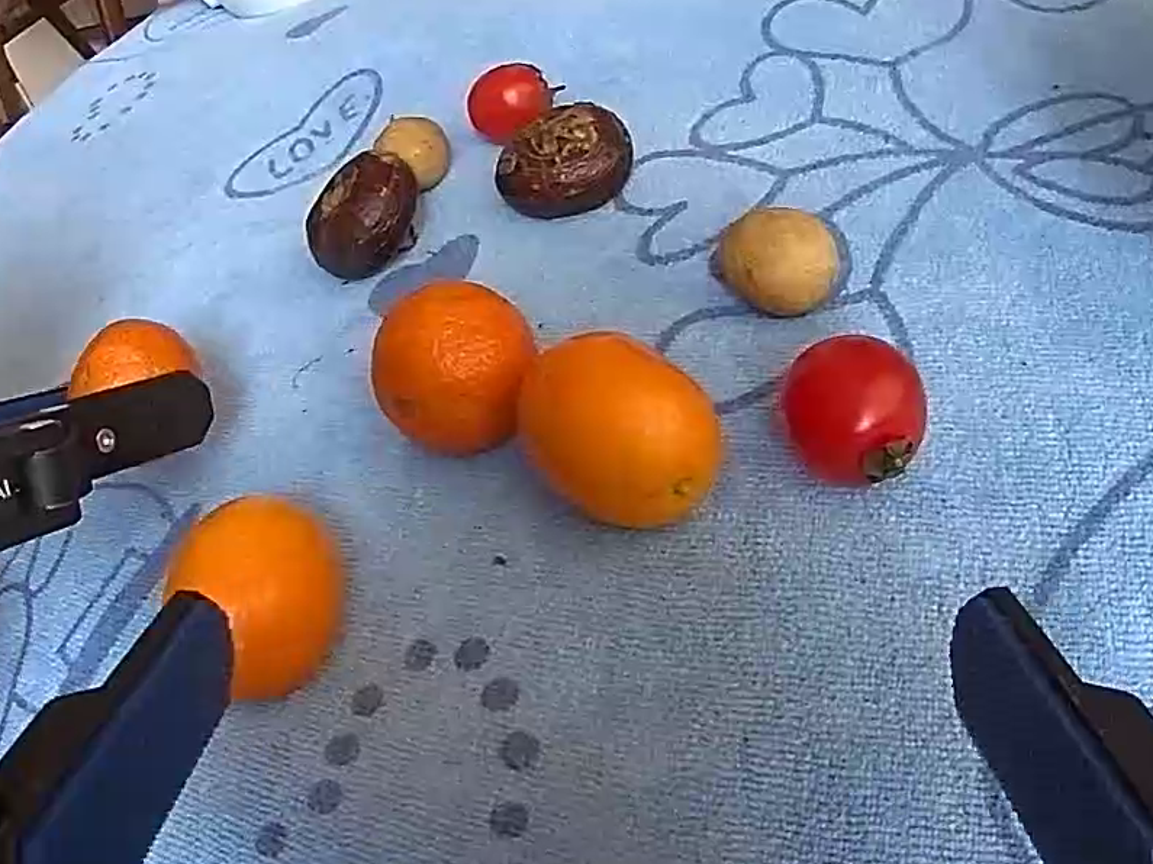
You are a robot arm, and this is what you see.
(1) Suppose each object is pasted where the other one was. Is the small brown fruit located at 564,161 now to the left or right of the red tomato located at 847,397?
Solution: right
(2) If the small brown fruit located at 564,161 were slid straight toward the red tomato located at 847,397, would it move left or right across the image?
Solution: right
